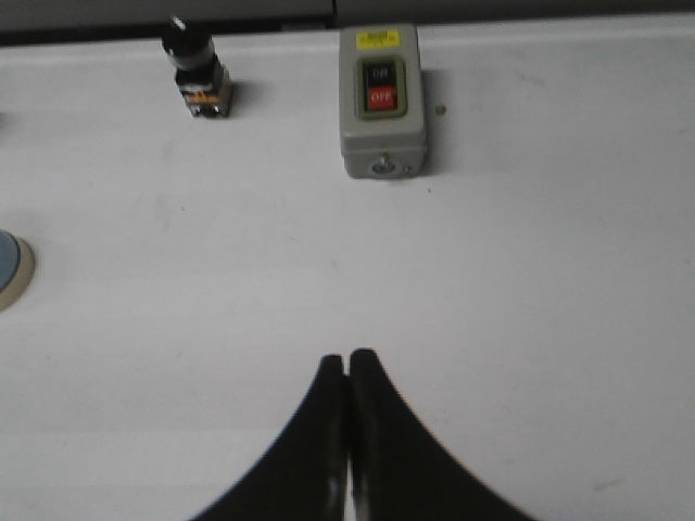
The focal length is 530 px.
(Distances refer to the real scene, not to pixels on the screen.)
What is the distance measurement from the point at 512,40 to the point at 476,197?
0.532ft

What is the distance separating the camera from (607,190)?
1.251 feet

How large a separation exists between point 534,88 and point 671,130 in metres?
0.10

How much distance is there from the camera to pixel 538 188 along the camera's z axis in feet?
1.26

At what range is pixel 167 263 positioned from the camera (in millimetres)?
379

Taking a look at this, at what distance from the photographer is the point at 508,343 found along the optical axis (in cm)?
33.4

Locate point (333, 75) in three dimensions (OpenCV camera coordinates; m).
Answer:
(-0.009, -0.146, 0.453)

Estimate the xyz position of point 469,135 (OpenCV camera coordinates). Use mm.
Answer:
(97, -87, 413)

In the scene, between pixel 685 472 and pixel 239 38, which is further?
pixel 239 38

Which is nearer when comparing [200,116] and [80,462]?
[80,462]

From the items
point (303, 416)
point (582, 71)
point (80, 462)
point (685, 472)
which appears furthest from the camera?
point (582, 71)

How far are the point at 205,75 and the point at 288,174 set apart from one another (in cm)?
9.4

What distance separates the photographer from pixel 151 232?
392 mm

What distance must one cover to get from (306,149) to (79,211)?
17.7 centimetres

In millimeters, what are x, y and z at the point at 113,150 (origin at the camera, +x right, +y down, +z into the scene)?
(-185, -78, 431)

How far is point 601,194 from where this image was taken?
0.38 meters

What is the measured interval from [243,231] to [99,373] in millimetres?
132

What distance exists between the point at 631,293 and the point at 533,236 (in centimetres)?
6.9

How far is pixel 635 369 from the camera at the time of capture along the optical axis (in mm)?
321

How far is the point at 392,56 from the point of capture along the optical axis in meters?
0.38

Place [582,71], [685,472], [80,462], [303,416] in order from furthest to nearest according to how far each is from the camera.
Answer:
[582,71] > [80,462] > [685,472] > [303,416]

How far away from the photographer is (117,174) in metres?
0.42

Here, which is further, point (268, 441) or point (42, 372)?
point (42, 372)
